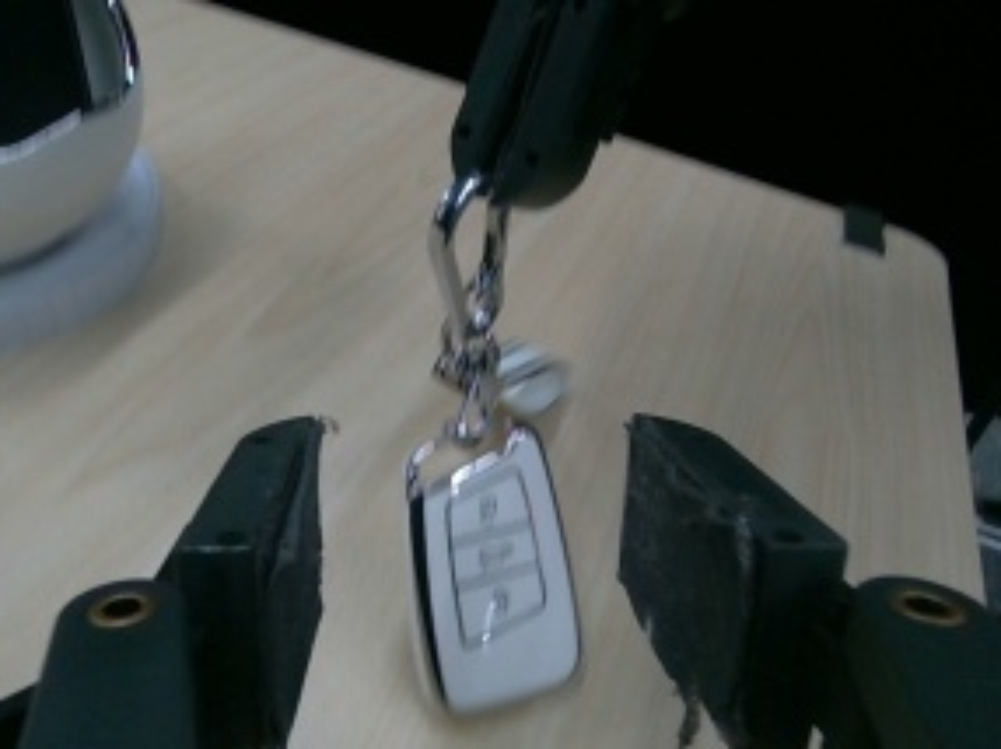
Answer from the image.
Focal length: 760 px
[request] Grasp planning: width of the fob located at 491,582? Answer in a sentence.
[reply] A gripper closing on the fob located at 491,582 needs an opening of about 38 millimeters.
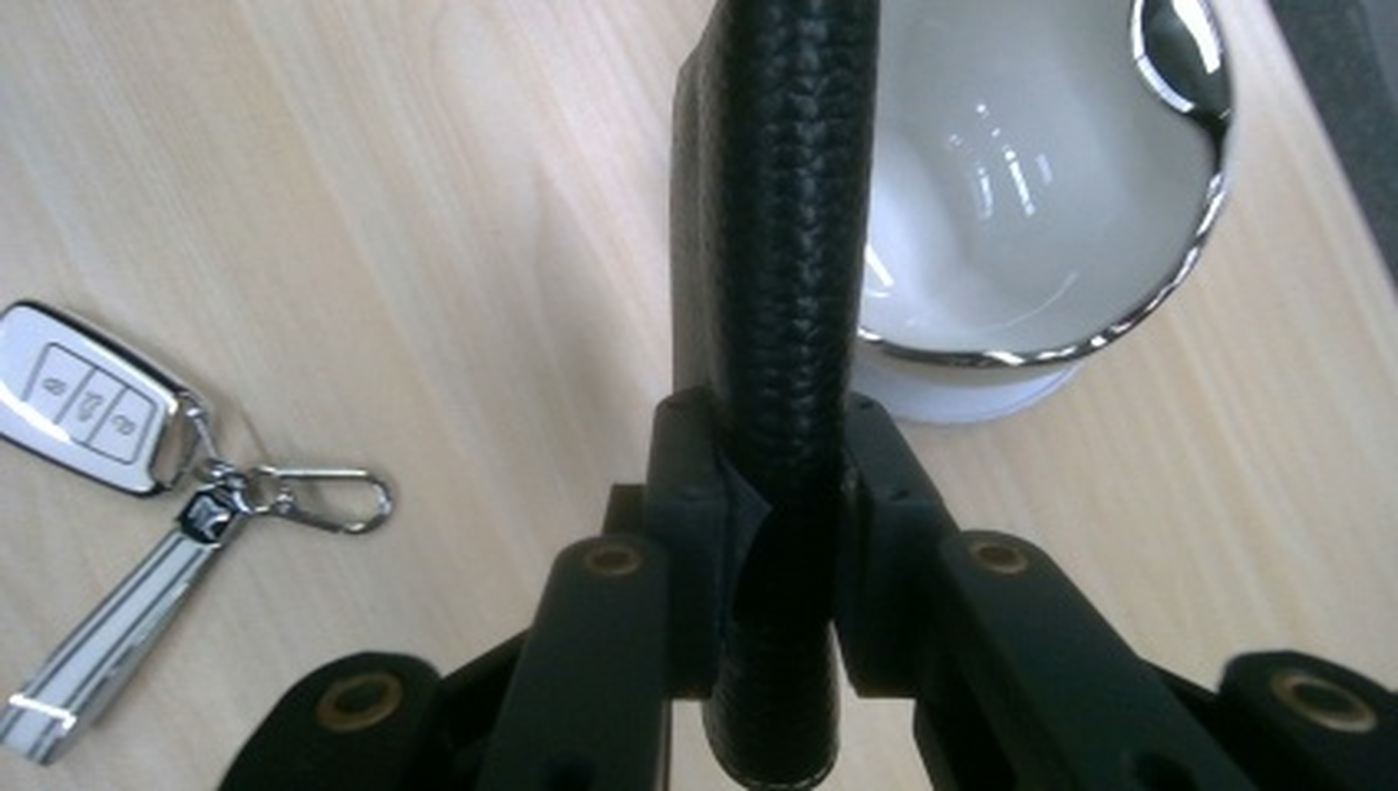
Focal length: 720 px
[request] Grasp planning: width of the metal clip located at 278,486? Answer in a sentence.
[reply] A gripper closing on the metal clip located at 278,486 needs an opening of about 19 millimeters.
